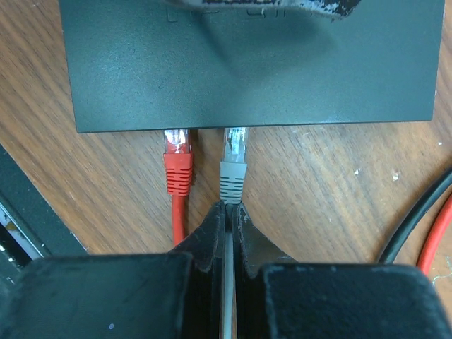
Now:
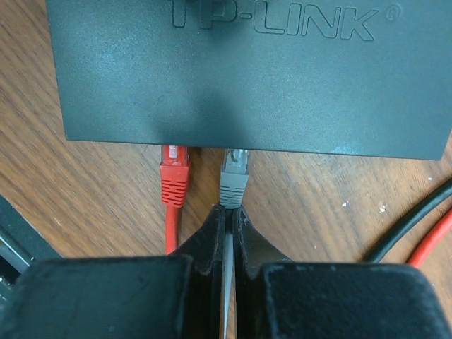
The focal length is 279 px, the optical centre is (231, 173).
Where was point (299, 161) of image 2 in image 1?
[309, 127]
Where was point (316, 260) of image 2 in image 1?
[331, 235]
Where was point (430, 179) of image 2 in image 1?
[440, 143]
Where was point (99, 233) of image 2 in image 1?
[112, 207]
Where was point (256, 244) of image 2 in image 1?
on the gripper
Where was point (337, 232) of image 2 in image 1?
[351, 203]
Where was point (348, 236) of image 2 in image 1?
[363, 208]
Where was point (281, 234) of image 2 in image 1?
[294, 205]
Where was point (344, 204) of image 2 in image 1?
[356, 172]
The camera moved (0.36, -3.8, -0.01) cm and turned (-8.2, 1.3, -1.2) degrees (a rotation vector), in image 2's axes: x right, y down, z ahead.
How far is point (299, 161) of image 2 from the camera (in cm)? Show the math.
Same point in image 1: (309, 127)
Lens distortion: small
Corrected for the turn = (309, 127) rotated by (8.2, -1.3, 1.2) degrees = (306, 87)
Parallax in y = 87 - 161 = -74 px
Pixels from centre = 87 - 173 = -86 px
Depth = (focal length * move down - pixels from centre * move ahead) / parallax = (279 * (-3.8) - (-86) * (-0.01)) / (-74) = (-1060.2 - 0.86) / (-74) = -1061.06 / (-74) = 14.3 cm
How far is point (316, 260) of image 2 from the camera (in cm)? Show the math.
Same point in image 1: (331, 235)
Lens distortion: small
Corrected for the turn = (331, 235) rotated by (8.2, -1.3, 1.2) degrees = (321, 196)
Parallax in y = 196 - 260 = -64 px
Pixels from centre = 196 - 173 = 23 px
Depth = (focal length * move down - pixels from centre * move ahead) / parallax = (279 * (-3.8) - 23 * (-0.01)) / (-64) = (-1060.2 - (-0.23)) / (-64) = -1059.97 / (-64) = 16.6 cm
